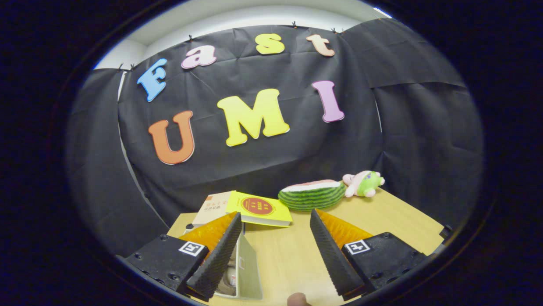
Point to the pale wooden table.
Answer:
(385, 219)

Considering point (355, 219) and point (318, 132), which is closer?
point (355, 219)

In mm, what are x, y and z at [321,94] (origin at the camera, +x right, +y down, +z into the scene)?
(286, -394, 719)

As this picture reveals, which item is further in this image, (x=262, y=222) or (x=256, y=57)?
(x=256, y=57)

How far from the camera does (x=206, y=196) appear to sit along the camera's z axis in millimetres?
737

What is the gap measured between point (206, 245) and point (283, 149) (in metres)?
0.705

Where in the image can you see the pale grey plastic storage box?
(249, 271)

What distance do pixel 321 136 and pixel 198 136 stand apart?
2.261 feet

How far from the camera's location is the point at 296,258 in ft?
1.037

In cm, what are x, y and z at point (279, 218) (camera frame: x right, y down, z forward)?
(3.1, 28.7, 48.6)

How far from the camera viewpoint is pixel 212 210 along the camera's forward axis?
1.625 feet

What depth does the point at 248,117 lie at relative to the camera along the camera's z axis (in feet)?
2.374

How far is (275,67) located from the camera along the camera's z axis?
68.6 centimetres

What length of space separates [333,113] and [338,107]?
0.192ft

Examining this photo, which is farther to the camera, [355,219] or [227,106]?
[227,106]

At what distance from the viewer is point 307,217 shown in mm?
531

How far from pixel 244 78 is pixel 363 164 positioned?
0.988m

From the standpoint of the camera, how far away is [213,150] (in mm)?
722

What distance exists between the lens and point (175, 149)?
0.688 m
